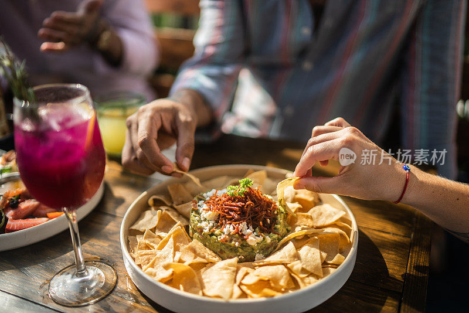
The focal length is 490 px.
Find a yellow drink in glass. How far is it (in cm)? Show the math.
Location: (116, 118)
Edge pixels: (107, 153), (123, 92)
Apparent size = √((123 - 107)² + (153 - 92)²) = 63 px
Physical size ≈ 10.5 cm
Depth = focal length × physical size / apparent size = 490 × 10.5 / 63 = 81.7 cm
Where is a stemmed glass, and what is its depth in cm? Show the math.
Location: (64, 176)
Edge pixels: (50, 86), (85, 304)
Apparent size = √((85 - 50)² + (304 - 86)²) = 221 px
Physical size ≈ 22.5 cm
Depth = focal length × physical size / apparent size = 490 × 22.5 / 221 = 49.9 cm
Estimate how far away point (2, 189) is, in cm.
67.1
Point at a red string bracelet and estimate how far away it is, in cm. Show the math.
Location: (407, 183)
Edge pixels: (398, 203), (408, 166)
Apparent size = √((408 - 398)² + (203 - 166)²) = 38 px
Physical size ≈ 4.6 cm
Depth = focal length × physical size / apparent size = 490 × 4.6 / 38 = 59.3 cm
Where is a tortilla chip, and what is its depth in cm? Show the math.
Location: (298, 235)
Edge pixels: (274, 250), (321, 229)
Apparent size = √((321 - 274)² + (250 - 229)²) = 51 px
Physical size ≈ 6.1 cm
Depth = focal length × physical size / apparent size = 490 × 6.1 / 51 = 58.6 cm
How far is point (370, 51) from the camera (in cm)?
99.2
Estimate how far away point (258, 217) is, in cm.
59.3
